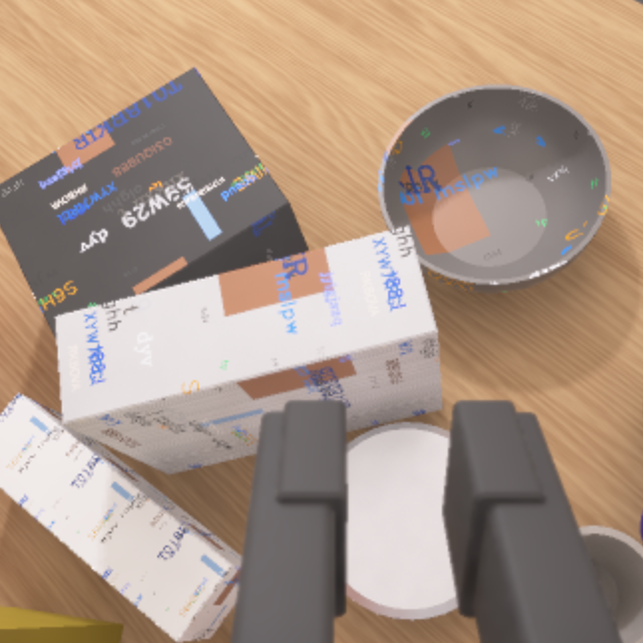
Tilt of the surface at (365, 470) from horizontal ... 0°
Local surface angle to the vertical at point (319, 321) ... 90°
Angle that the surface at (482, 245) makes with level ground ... 0°
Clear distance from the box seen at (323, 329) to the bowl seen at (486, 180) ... 17 mm
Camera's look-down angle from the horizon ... 67°
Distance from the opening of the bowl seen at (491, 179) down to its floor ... 37 mm
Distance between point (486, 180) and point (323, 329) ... 181 mm
